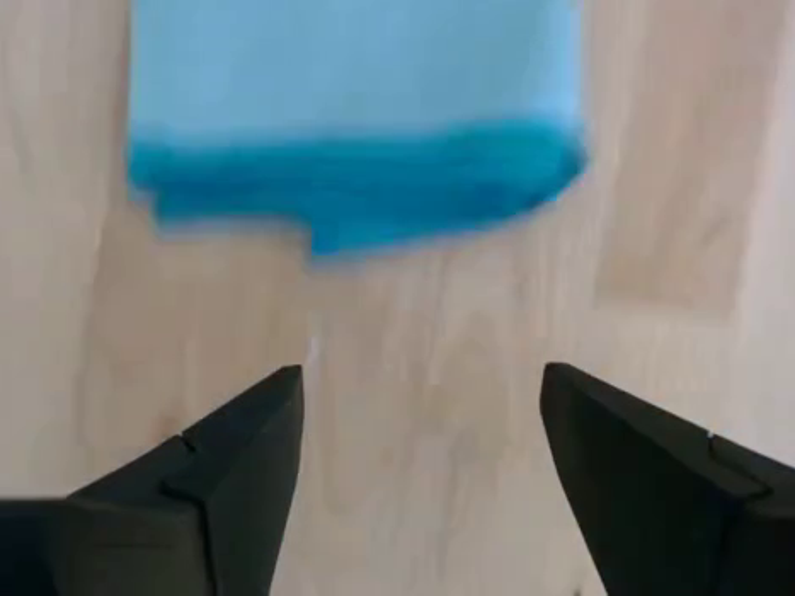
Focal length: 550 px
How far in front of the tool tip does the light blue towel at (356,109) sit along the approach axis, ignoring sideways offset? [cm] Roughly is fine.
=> 6
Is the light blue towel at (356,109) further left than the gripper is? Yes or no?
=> Yes.
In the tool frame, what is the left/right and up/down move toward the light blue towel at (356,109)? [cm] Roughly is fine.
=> 1 to the left / 5 up
